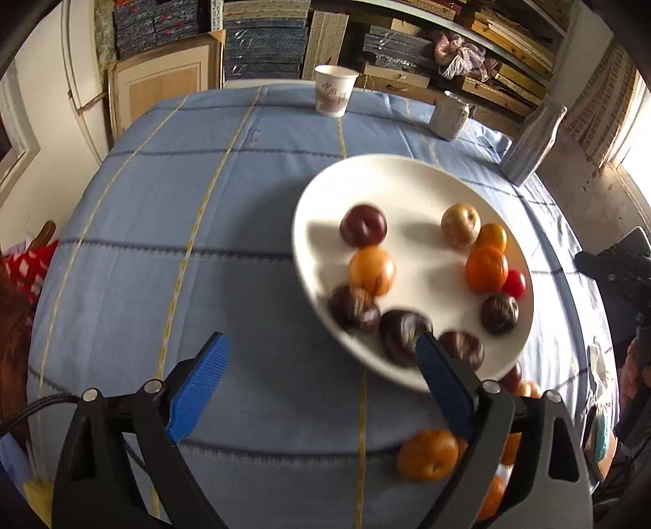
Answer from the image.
* **the spot at (243, 315) depth from viewpoint:** 189 mm
* **sensor-to-spot at (120, 322) distance:** 164 mm
* **depth of the spot at (513, 147):** 338 mm
* **the spot at (469, 347) camera depth:** 159 mm
